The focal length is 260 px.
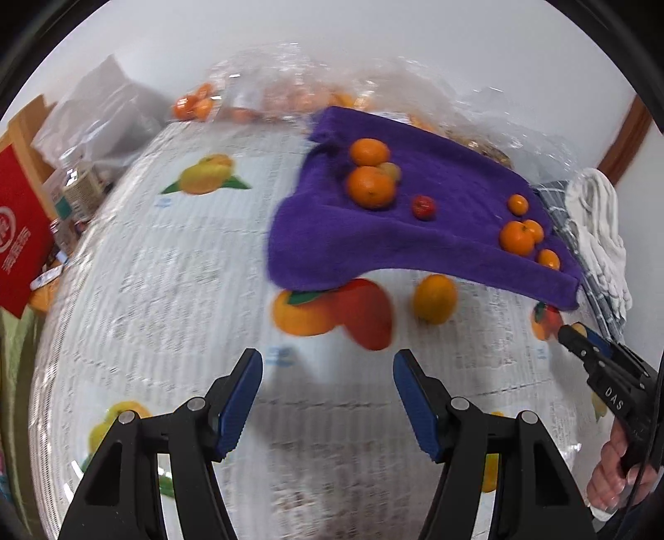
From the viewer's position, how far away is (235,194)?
0.203m

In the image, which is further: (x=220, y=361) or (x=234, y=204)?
(x=234, y=204)

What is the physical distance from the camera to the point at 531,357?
178 millimetres

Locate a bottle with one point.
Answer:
(79, 183)

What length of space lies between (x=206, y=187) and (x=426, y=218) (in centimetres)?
20.6

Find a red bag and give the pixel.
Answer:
(21, 245)

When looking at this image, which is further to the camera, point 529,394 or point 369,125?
point 369,125

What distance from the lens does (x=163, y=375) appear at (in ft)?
0.405

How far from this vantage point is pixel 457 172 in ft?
0.976

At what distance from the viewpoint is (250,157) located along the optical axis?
232 millimetres

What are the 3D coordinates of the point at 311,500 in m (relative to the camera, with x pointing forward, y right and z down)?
(0.104, -0.009, 0.115)

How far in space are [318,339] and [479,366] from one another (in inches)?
4.95

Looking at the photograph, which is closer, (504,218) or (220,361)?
(220,361)

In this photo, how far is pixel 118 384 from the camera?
111mm

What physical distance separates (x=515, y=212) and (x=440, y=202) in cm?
14.6

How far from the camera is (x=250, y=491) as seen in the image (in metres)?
0.101

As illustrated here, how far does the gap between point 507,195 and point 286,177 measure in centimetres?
33.0

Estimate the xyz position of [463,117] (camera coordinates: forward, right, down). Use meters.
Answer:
(0.300, 0.218, -0.275)

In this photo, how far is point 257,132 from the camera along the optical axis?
0.259 metres
